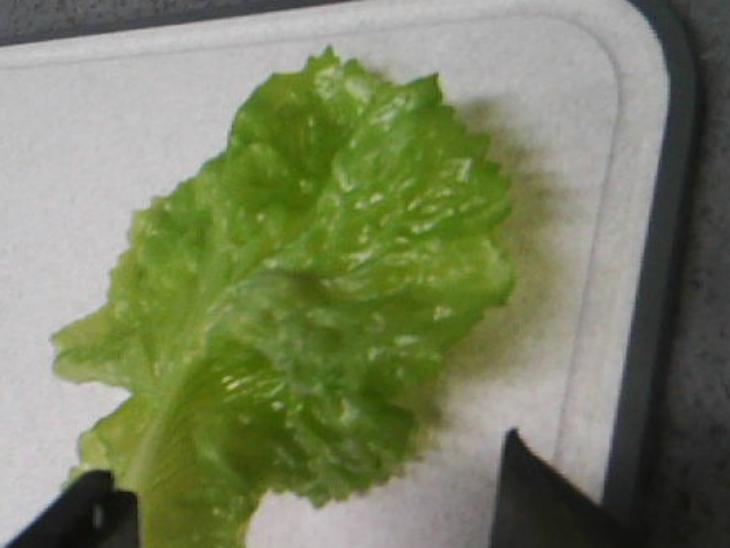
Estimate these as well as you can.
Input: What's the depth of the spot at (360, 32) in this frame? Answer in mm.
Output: approximately 229 millimeters
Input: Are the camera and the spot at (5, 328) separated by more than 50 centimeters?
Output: nope
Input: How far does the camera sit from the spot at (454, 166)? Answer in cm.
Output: approximately 17.0 centimeters
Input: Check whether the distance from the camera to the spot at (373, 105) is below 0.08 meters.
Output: nope
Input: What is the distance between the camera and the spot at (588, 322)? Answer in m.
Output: approximately 0.172 meters
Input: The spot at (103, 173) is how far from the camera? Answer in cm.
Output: approximately 25.8 centimeters
